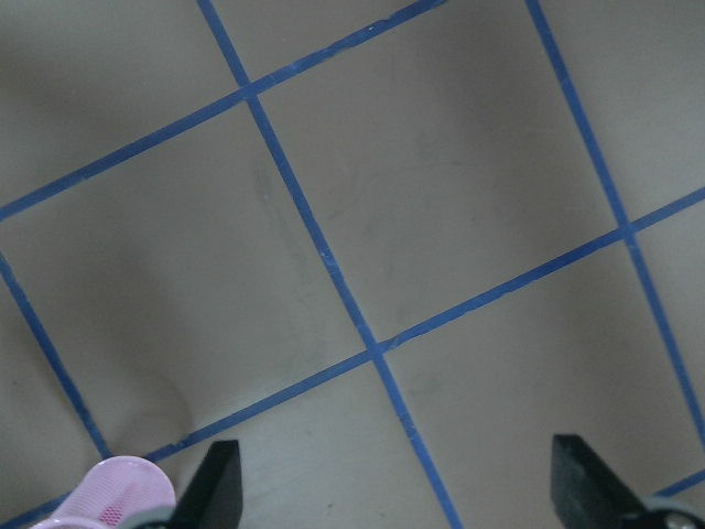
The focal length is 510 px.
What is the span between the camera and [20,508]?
44.4 cm

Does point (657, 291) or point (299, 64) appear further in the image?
point (657, 291)

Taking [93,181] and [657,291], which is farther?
[657,291]

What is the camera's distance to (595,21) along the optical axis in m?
0.416

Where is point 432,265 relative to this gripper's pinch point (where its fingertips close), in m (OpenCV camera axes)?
(0.054, -0.057, 0.274)

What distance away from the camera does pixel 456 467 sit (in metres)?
0.455

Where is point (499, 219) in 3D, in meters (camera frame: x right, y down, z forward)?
(0.122, -0.038, 0.432)

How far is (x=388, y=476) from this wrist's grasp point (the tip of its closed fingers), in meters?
0.322

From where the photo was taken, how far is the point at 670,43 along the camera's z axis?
1.379 feet

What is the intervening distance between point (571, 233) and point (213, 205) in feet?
0.989

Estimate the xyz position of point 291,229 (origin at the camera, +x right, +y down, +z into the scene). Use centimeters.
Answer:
(-5.3, -2.9, 42.6)

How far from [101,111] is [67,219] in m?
0.092

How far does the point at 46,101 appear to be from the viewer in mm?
407

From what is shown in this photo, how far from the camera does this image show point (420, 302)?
437mm

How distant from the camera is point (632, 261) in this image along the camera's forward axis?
441 mm

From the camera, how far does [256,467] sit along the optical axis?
0.448 m

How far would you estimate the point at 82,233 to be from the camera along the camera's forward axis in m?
0.419

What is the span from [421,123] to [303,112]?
0.317 feet

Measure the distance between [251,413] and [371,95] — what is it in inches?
11.28

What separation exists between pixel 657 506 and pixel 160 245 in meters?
0.499

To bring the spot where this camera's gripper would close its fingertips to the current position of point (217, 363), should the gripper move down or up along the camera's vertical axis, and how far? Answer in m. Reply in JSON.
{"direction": "down", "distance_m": 0.026}

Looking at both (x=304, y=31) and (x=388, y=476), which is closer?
(x=304, y=31)

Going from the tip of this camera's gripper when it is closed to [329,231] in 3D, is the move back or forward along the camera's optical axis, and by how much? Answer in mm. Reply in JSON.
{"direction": "forward", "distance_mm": 267}

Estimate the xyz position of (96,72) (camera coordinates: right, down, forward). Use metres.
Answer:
(-0.205, -0.153, 0.406)

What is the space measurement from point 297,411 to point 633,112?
38.0 cm
